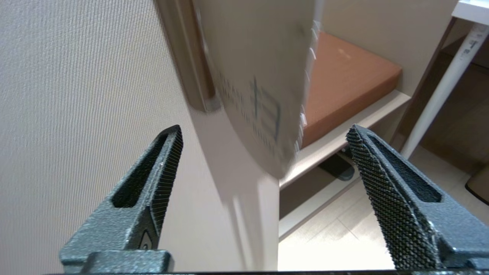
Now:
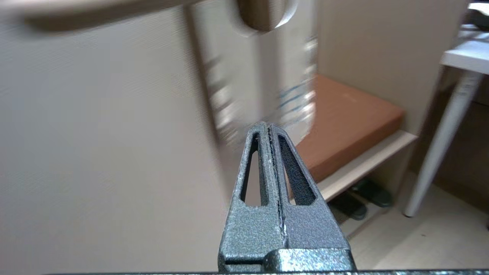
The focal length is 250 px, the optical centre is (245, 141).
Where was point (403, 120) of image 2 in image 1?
[400, 79]
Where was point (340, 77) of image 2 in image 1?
[336, 31]
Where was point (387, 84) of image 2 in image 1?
[387, 39]
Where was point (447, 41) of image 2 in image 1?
out of view
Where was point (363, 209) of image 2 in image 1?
[351, 170]
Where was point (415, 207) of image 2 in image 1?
hidden
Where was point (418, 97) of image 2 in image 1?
[419, 54]
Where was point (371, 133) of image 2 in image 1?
[366, 93]
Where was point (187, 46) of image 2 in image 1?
out of view
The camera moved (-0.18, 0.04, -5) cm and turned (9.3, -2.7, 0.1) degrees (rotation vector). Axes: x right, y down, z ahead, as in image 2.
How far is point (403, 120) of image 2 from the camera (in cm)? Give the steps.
In image 1: (400, 79)
Lens distortion: small
Without the rotation = (400, 79) rotated by (-9.3, 2.7, -0.1) degrees = (412, 119)
Shift in x = 412 − 403 = 9 px, too small to triangulate
Estimated depth ≈ 86.9 cm
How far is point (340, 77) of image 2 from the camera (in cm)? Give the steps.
In image 1: (336, 31)
Lens distortion: small
Without the rotation = (336, 31) rotated by (-9.3, 2.7, -0.1) degrees = (344, 75)
Shift in x = 344 − 340 = 4 px, too small to triangulate
Estimated depth ≈ 103.5 cm
